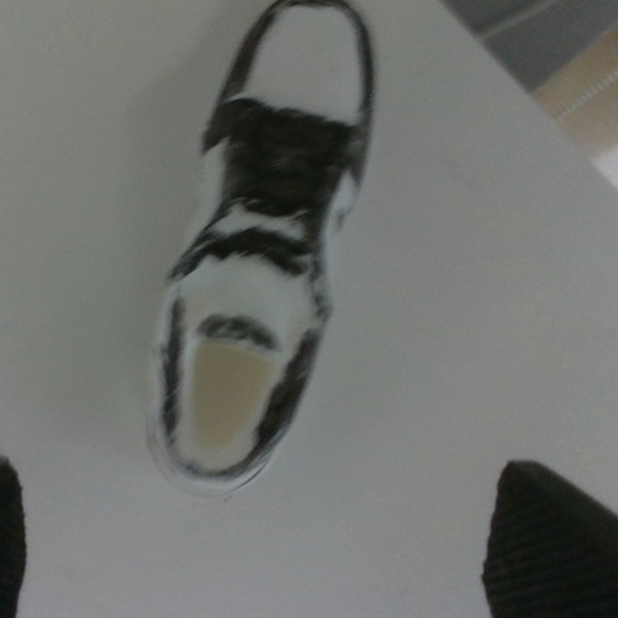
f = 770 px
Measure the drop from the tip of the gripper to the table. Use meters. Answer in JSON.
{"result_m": 0.150}
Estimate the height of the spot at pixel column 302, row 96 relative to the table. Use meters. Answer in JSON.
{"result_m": 0.045}
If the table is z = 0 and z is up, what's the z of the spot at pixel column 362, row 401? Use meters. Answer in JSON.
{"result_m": 0.000}
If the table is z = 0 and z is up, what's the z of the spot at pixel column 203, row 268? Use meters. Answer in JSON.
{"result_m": 0.057}
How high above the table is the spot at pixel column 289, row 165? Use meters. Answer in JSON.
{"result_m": 0.047}
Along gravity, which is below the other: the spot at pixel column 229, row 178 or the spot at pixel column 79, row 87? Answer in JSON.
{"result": "spot at pixel column 79, row 87"}
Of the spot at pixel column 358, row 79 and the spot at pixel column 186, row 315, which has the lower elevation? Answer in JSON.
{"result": "spot at pixel column 358, row 79"}
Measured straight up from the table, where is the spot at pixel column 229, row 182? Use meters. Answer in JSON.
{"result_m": 0.046}
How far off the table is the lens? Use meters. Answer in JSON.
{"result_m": 0.271}
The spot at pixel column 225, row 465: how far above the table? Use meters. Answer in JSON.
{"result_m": 0.056}
